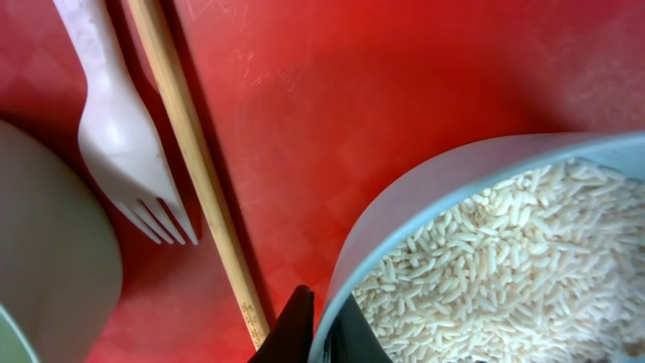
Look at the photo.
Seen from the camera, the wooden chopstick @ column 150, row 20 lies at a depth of 3.2in.
